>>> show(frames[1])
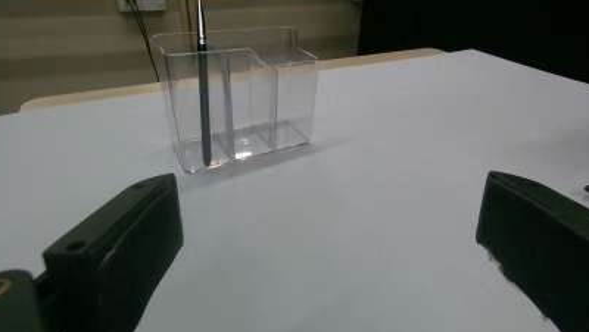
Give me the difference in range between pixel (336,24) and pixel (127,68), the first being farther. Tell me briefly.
0.44 m farther.
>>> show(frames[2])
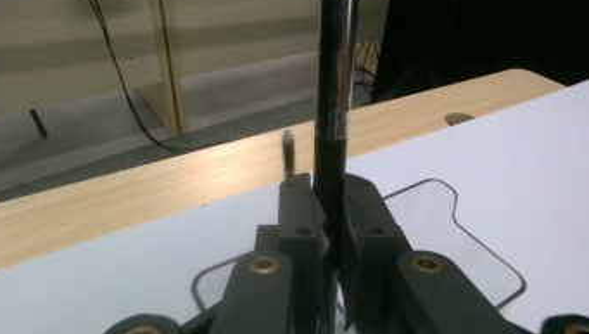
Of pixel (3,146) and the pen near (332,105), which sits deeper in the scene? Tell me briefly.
Pixel (3,146) is farther.
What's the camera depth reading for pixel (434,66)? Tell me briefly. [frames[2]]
Depth: 1.48 m.
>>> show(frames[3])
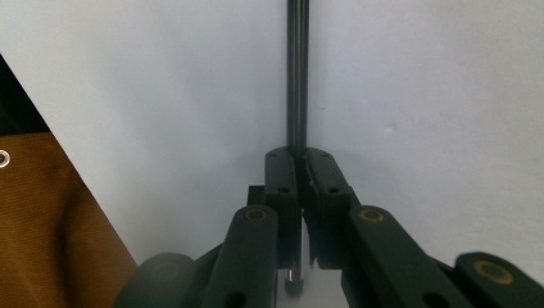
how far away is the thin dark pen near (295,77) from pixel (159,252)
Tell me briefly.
0.10 m
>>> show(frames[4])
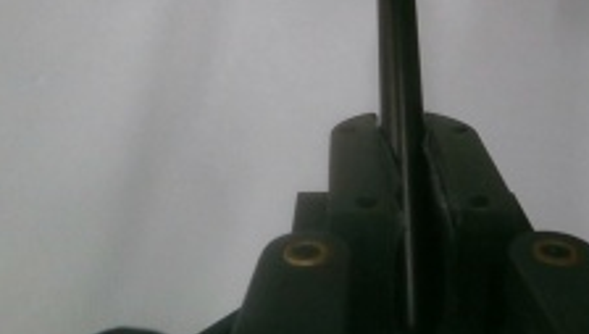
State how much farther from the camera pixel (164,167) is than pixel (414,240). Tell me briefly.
I'd say 0.09 m.
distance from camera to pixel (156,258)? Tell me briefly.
Its depth is about 0.17 m.
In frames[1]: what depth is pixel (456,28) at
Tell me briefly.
Pixel (456,28) sits about 1.23 m away.
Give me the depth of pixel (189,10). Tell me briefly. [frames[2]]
Around 1.28 m.
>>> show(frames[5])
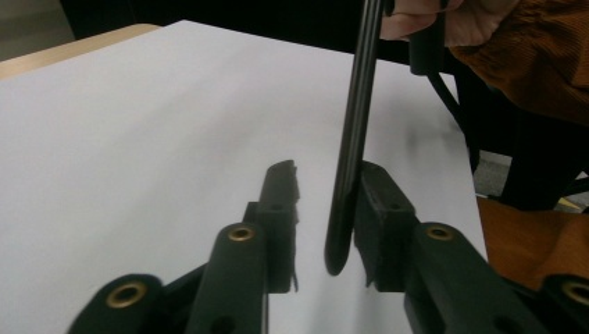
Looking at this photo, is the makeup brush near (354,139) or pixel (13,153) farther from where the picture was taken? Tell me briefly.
Pixel (13,153) sits farther back.
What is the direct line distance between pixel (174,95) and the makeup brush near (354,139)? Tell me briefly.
About 0.30 m.
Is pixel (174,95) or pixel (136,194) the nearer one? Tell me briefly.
Pixel (136,194) is in front.
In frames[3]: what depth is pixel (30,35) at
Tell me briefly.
The camera is 0.11 m from pixel (30,35).
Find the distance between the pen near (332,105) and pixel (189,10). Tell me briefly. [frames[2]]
Estimated: 1.35 m.
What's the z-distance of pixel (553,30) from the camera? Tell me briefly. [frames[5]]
I'd estimate 0.24 m.
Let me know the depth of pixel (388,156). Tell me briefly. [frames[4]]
Estimated at 0.10 m.
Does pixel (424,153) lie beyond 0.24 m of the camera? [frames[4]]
No.
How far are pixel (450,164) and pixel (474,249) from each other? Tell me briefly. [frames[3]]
0.04 m or so.
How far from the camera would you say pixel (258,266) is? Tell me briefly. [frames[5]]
Roughly 0.06 m.
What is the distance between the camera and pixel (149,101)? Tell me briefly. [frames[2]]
1.59 m or so.
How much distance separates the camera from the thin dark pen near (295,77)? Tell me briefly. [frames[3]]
The thin dark pen near (295,77) sits about 0.10 m away.
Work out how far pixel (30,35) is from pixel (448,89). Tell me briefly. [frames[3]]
Approximately 0.16 m.
